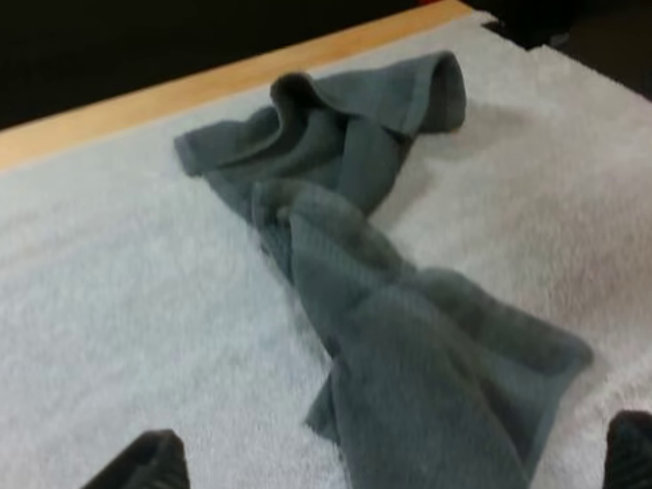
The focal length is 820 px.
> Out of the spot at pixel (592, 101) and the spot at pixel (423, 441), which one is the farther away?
The spot at pixel (592, 101).
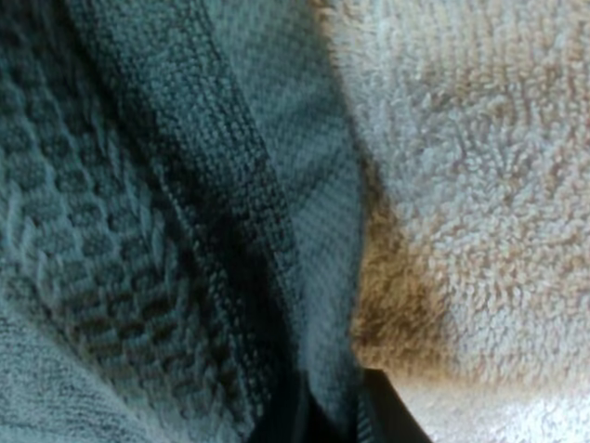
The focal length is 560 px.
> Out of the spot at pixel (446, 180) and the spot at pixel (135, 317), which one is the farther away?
The spot at pixel (135, 317).
